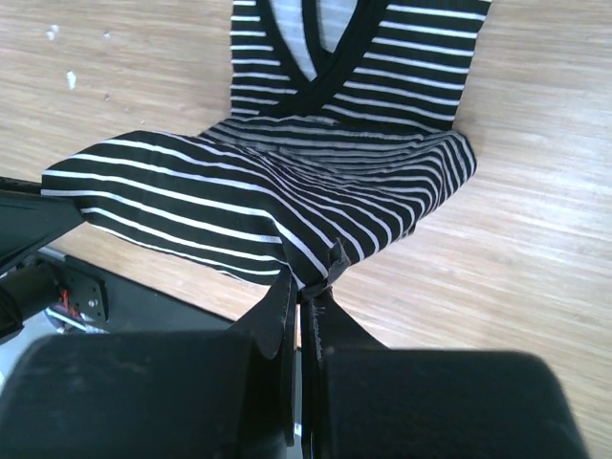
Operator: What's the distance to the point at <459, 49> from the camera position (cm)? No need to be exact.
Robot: around 22 centimeters
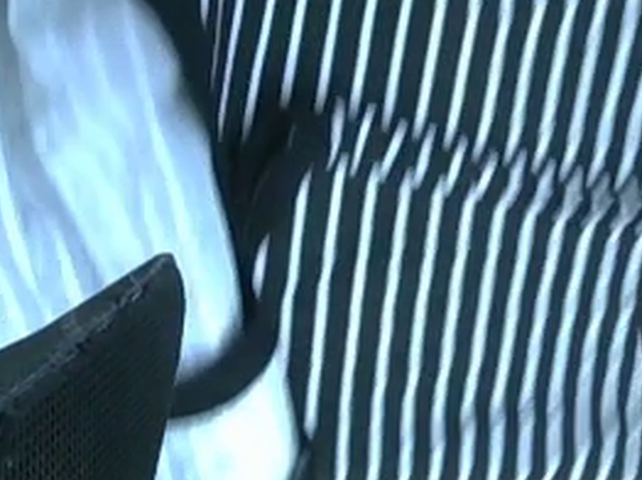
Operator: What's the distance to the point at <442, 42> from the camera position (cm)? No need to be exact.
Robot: around 26 centimeters
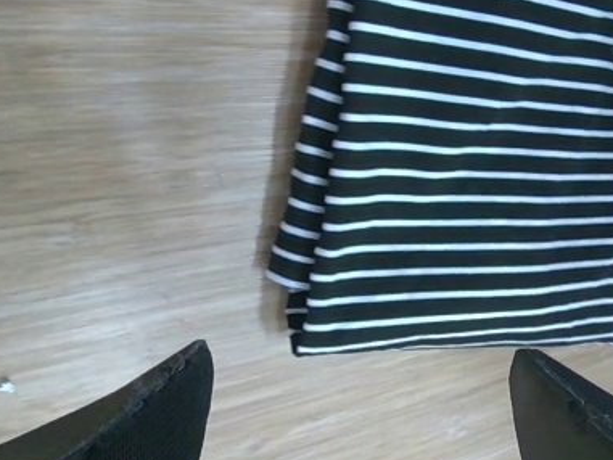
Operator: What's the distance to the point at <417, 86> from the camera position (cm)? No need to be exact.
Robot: around 22 centimeters
